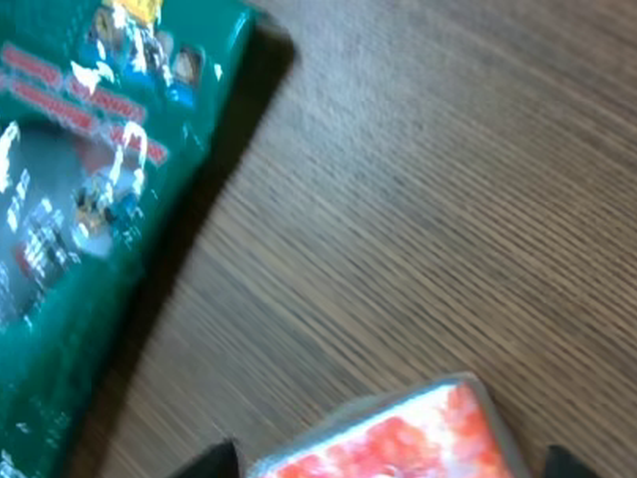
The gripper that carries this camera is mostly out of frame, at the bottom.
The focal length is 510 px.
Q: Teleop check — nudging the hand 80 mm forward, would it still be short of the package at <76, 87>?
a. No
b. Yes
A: b
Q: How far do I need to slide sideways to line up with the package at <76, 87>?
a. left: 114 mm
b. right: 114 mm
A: a
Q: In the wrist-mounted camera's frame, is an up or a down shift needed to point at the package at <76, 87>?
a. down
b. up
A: b
